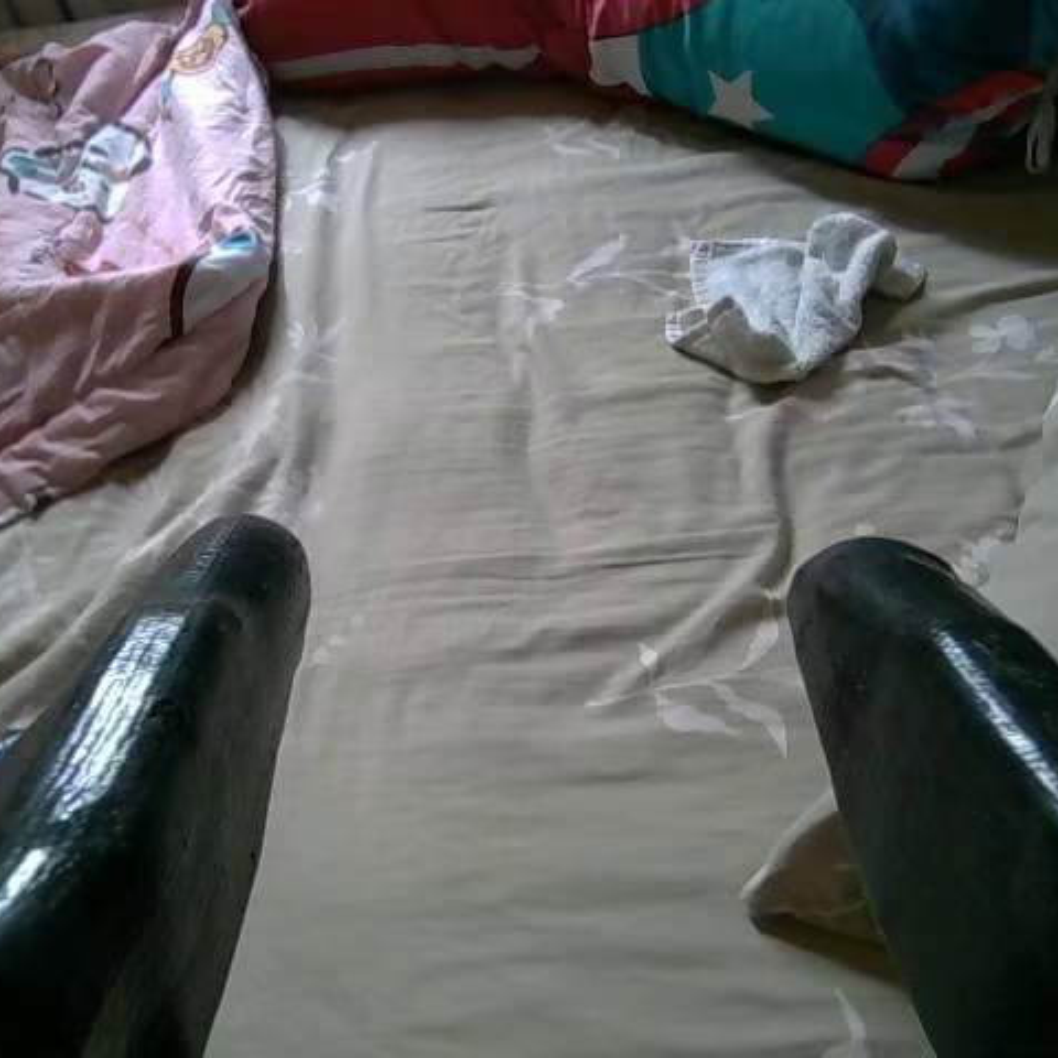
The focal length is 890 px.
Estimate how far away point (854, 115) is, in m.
0.683
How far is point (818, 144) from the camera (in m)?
0.727
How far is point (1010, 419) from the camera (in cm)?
56.0
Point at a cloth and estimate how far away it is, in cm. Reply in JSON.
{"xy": [774, 309], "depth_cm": 62.9}
